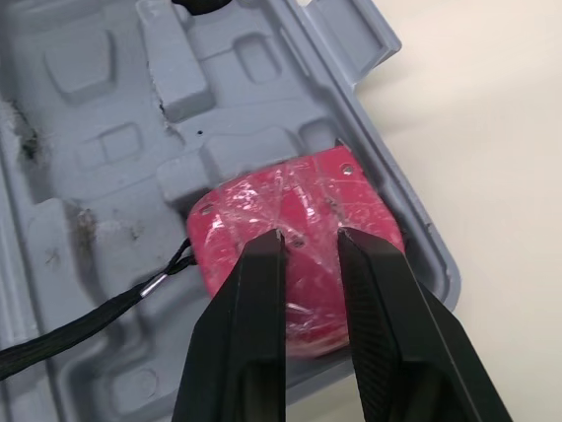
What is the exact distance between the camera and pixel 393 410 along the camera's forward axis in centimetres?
6.4

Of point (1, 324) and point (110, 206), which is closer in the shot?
point (1, 324)

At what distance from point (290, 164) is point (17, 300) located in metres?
0.088

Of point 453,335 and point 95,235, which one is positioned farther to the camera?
point 95,235

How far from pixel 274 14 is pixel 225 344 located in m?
0.126

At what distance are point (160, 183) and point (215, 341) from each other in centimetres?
7.6

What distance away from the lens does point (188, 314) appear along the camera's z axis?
0.401 feet

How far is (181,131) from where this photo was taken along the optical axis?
0.450 ft

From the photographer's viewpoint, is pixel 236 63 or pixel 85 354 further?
pixel 236 63

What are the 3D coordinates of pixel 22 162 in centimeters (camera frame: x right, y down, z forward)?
(-8.6, -1.6, 12.7)

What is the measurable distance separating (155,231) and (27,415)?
60 millimetres

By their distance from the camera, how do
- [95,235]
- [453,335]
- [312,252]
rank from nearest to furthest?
[453,335]
[312,252]
[95,235]

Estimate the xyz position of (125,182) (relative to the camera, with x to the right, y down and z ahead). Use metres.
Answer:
(-0.055, -0.010, 0.134)

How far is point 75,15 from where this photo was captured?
0.157 m

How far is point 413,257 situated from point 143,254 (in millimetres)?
86

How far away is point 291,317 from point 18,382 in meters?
0.075

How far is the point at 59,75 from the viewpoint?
14.8cm

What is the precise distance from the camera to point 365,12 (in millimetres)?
122

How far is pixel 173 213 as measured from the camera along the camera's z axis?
0.430 ft

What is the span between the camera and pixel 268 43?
0.148m

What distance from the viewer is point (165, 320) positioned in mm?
121

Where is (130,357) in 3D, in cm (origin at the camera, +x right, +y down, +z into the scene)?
(-4.6, 4.5, 11.7)

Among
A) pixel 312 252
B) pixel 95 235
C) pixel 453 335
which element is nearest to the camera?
pixel 453 335
